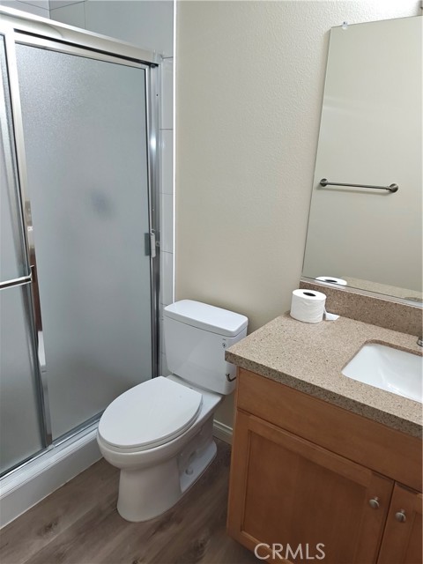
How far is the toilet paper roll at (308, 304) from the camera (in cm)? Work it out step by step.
Endpoints: (290, 306), (325, 306)
True span ≈ 13.7 cm
Span in pixels = 325 - 290 = 35 px
Focal length ≈ 410 px
Distance = focal length * true span / span in pixels = 410 * 13.7 / 35 = 160.5 cm
